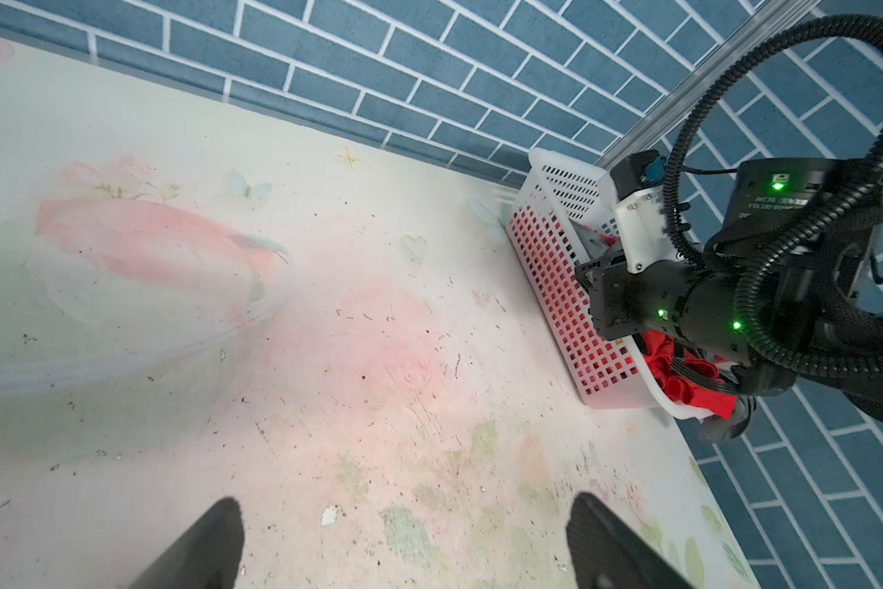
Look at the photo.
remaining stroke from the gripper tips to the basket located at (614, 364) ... 28.6cm.
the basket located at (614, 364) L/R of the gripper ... Right.
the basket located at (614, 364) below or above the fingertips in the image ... Above.
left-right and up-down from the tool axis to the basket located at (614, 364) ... Right by 24.5cm; down by 17.4cm.
